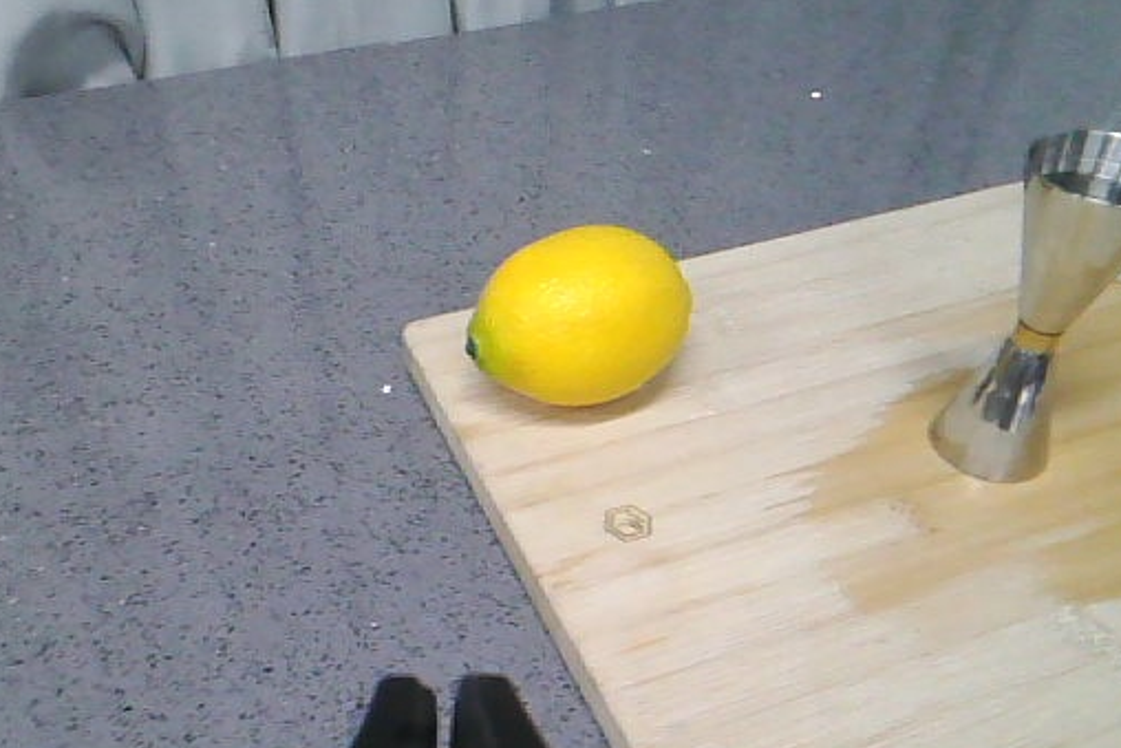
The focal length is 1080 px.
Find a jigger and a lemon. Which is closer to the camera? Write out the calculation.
Jigger: pixel (1089, 175), depth ≈ 34.5 cm
Lemon: pixel (579, 318), depth ≈ 38.5 cm
Depths: 34.5 < 38.5
Answer: jigger
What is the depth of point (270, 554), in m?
0.398
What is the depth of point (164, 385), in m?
0.468
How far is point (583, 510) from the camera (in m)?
0.386
